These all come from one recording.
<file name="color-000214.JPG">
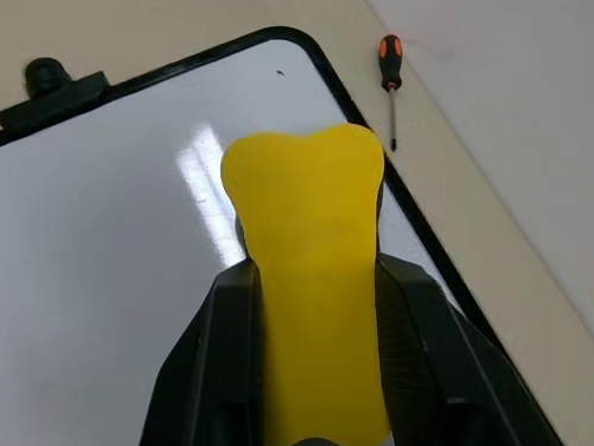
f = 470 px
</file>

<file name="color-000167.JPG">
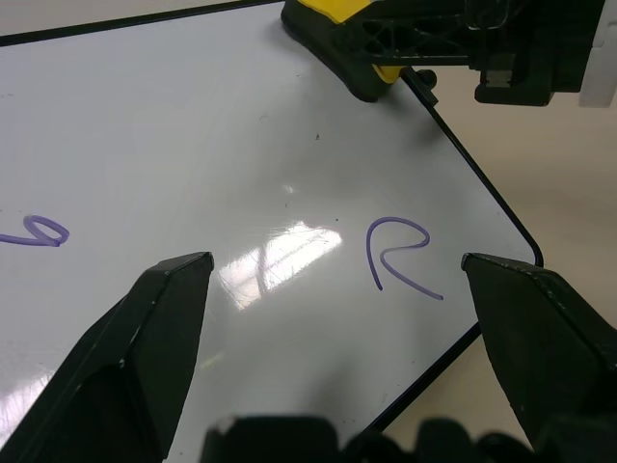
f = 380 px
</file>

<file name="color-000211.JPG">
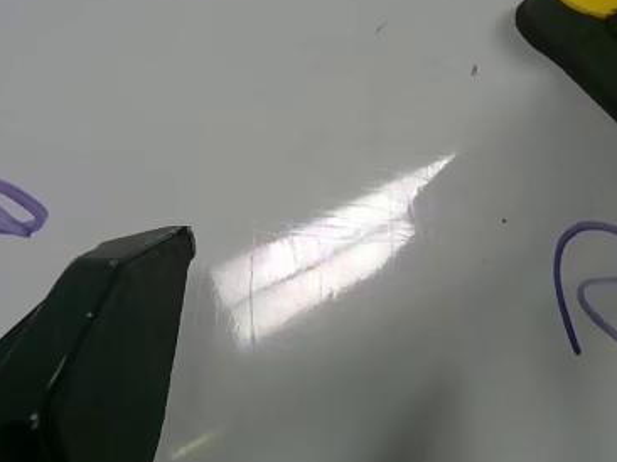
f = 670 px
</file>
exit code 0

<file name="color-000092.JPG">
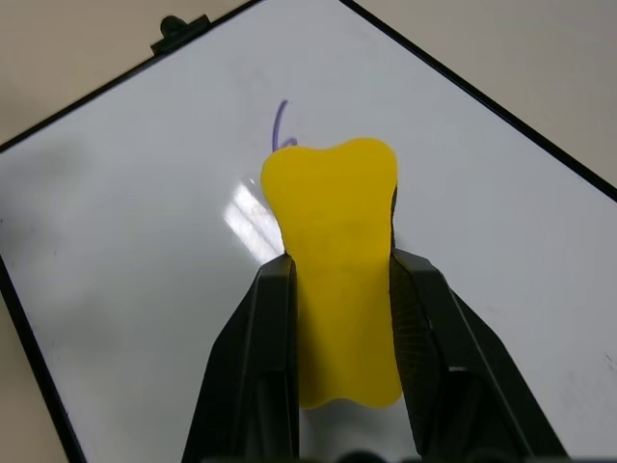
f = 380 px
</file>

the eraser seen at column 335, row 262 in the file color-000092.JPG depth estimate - 10 cm
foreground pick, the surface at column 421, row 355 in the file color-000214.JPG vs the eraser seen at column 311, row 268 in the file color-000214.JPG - the surface at column 421, row 355 in the file color-000214.JPG
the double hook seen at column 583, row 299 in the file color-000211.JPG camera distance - 16 cm
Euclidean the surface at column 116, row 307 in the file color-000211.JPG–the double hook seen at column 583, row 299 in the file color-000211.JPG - 12 cm
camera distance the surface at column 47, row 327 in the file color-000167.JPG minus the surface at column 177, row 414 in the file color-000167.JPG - 4 cm
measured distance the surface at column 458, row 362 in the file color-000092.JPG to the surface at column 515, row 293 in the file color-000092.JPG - 8 cm
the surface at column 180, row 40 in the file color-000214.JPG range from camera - 14 cm
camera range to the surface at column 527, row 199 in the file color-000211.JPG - 16 cm
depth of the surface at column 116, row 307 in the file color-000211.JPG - 8 cm
